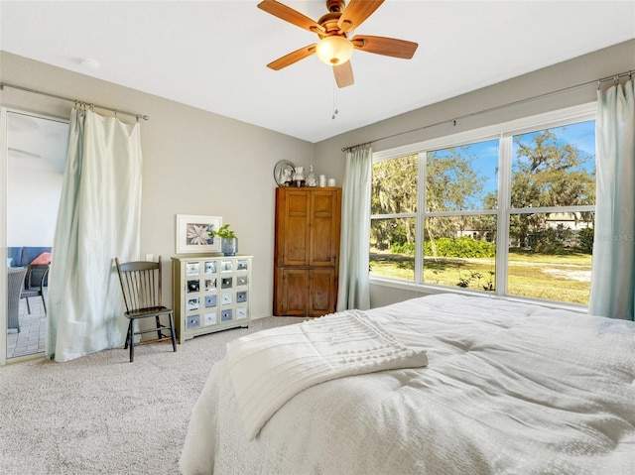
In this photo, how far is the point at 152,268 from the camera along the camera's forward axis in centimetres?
323

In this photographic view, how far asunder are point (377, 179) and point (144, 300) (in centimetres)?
322

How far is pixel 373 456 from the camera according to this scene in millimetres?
692

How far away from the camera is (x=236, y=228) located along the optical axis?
4074 mm

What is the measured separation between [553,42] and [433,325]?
2.39m

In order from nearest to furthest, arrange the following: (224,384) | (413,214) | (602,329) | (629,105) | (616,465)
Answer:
(616,465)
(224,384)
(602,329)
(629,105)
(413,214)

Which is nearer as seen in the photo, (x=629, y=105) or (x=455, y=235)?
(x=629, y=105)

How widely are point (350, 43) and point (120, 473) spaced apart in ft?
8.47

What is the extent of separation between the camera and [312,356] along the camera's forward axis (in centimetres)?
108

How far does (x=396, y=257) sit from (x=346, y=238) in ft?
2.31

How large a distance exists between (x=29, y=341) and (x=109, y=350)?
0.68m

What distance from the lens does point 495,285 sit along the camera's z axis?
306 cm

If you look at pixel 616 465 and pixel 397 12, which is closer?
pixel 616 465

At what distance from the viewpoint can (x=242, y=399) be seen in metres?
1.04

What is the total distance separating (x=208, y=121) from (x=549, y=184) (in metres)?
3.72

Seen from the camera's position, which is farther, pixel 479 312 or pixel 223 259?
pixel 223 259

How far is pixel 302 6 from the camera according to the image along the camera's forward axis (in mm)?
1953

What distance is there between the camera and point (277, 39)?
2316 mm

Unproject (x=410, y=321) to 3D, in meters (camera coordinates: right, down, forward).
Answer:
(0.50, 0.45, 1.64)

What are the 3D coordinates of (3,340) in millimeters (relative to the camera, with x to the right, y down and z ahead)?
(-2730, 897, 2643)

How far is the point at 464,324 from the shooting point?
1592 millimetres

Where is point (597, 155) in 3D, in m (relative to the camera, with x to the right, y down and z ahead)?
(2.16, -0.64, 2.35)

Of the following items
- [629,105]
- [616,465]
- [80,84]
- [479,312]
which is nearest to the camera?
[616,465]
